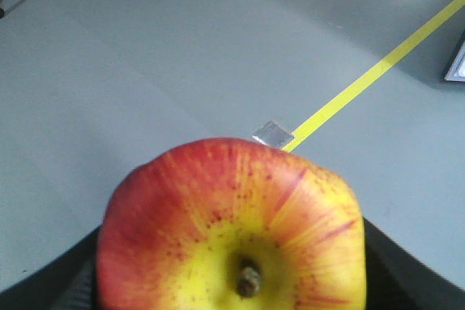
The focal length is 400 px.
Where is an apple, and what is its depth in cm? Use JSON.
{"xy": [228, 235], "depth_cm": 9.5}
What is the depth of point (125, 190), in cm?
9.9
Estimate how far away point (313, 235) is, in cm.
9.2
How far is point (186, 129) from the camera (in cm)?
151.1
